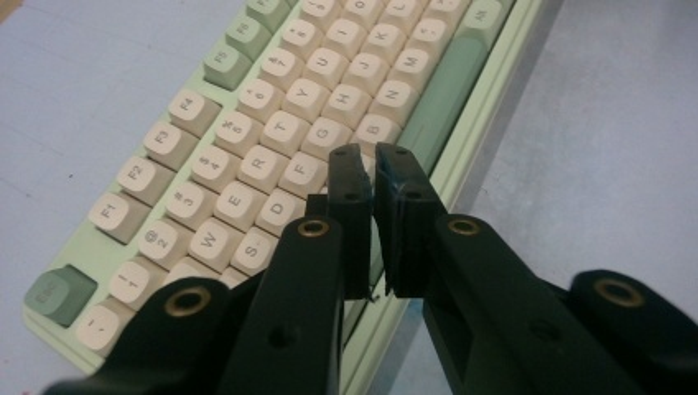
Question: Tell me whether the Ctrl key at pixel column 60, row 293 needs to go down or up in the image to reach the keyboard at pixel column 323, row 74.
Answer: Up.

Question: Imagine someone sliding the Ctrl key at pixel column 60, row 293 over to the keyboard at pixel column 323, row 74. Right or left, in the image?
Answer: Right.

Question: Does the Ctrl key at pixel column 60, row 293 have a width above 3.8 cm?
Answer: Nope.

